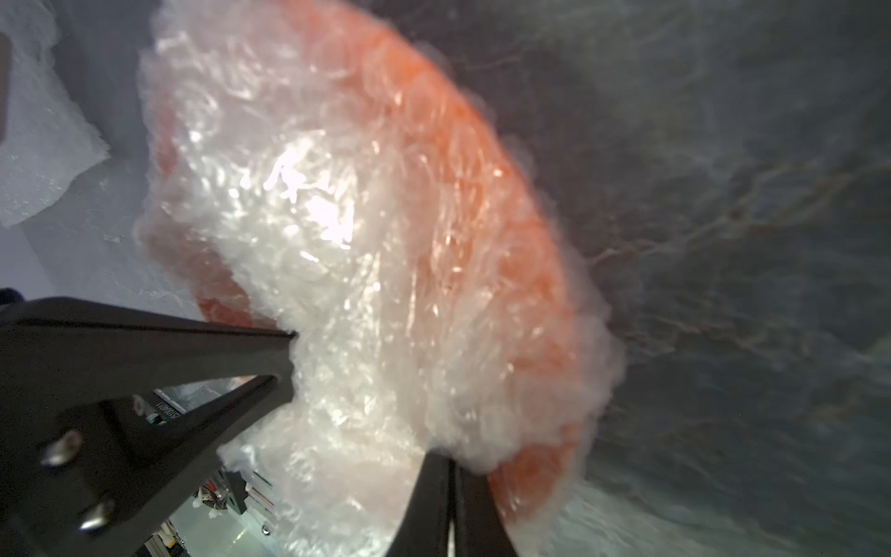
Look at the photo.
- Along the gripper's pointing direction, how far is the fingertip plane from the bubble wrap sheet at (286, 86)? [millimetres]
- Approximately 6 mm.
- Report the bubble wrap sheet at (286, 86)'s offset above or below the gripper's aim line in the gripper frame. [millimetres]
- Moving 91 mm up aligns it.
- Quick one: is the bubble wrap sheet at (286, 86) leftward of the tool tip? True or false?
- True
